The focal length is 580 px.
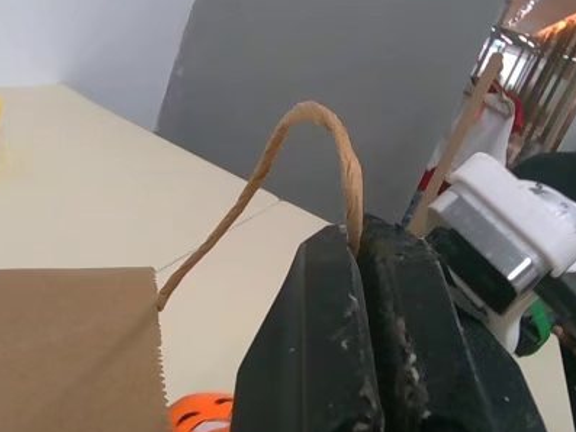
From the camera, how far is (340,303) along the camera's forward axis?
6.8cm

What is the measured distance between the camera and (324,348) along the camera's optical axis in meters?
0.061

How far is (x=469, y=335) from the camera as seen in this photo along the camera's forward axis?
6.6 cm

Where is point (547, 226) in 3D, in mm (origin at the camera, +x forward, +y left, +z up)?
(164, -75, -3)

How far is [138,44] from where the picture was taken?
0.914 meters

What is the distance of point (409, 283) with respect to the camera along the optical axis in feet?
0.232

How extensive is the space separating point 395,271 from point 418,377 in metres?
0.017

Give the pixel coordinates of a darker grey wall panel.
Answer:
(386, 9)

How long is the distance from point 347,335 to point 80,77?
0.872 metres

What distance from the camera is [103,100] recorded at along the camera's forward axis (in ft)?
2.999

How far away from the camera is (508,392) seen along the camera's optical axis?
6.1 cm

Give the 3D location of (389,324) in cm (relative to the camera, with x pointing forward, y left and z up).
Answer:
(6.6, -1.2, -1.2)

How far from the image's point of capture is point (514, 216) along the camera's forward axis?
0.167 metres
